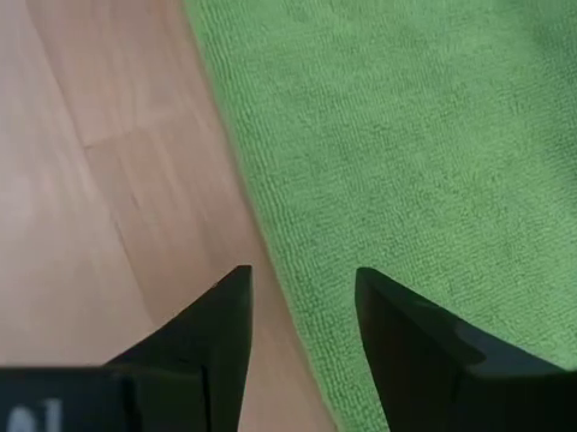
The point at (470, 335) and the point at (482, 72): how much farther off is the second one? 104 millimetres
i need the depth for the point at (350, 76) 157 millimetres
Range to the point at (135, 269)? 137 millimetres
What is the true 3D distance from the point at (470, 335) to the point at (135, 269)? 110 millimetres
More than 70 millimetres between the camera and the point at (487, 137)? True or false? true
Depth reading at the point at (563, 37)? 175 millimetres
